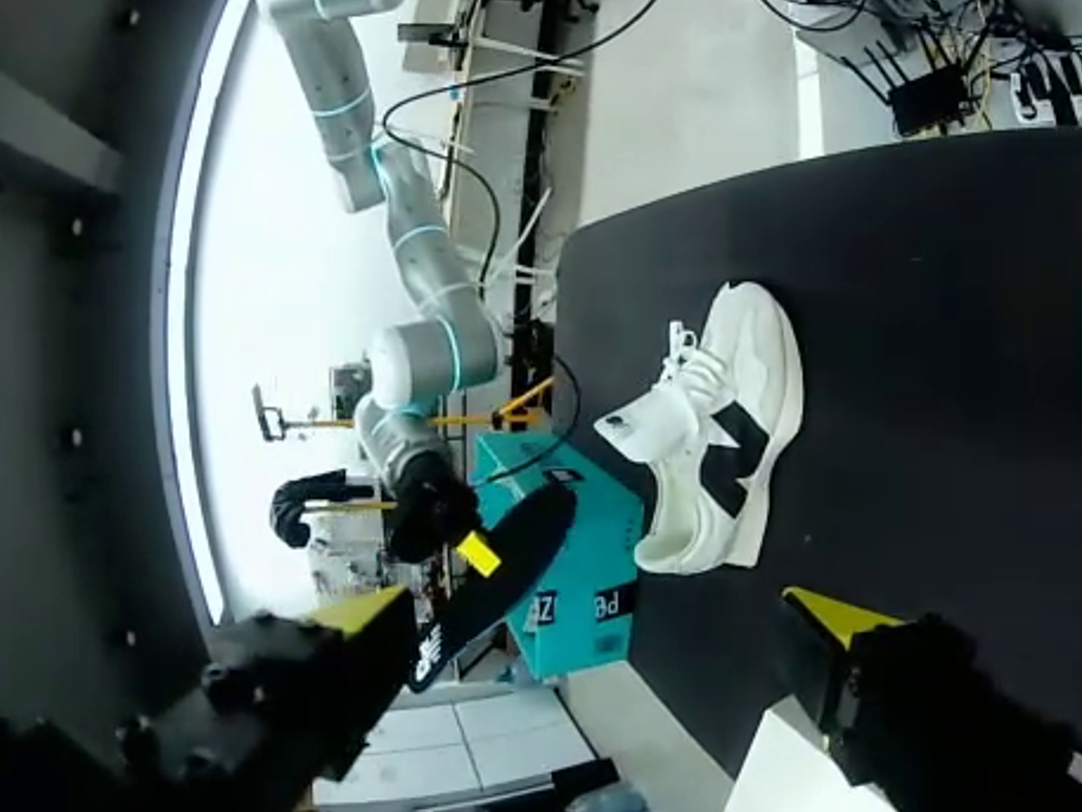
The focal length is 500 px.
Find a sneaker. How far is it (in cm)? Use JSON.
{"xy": [713, 427], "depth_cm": 43.0}
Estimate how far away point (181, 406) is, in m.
2.34
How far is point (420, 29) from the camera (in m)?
2.29
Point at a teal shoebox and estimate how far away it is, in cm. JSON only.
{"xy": [571, 623], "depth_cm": 67.9}
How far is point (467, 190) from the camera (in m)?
3.27
